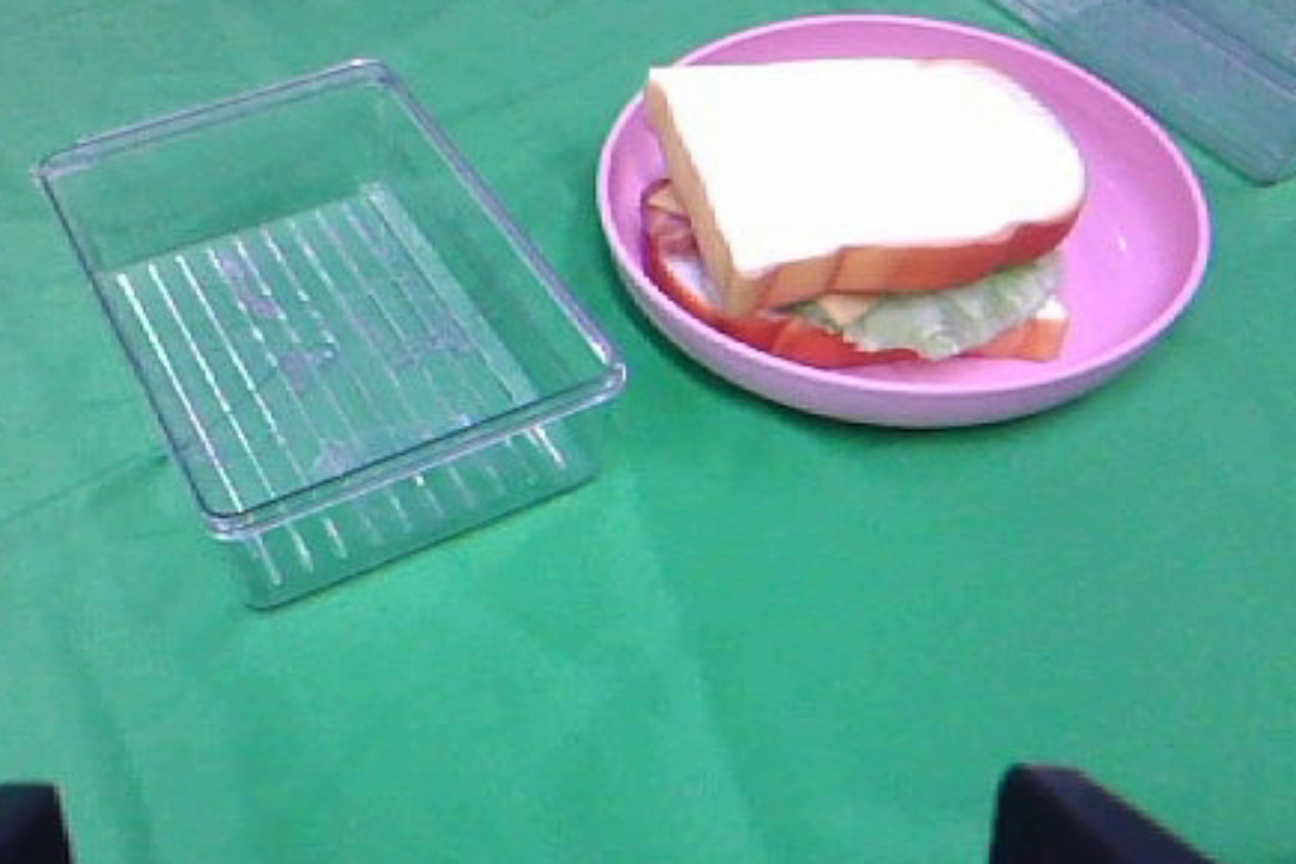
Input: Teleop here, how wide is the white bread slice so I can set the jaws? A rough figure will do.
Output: About 13 cm, judging by the image.
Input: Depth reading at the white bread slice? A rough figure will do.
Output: It's 48 cm away.
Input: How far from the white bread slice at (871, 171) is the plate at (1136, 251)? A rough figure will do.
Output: approx 11 cm
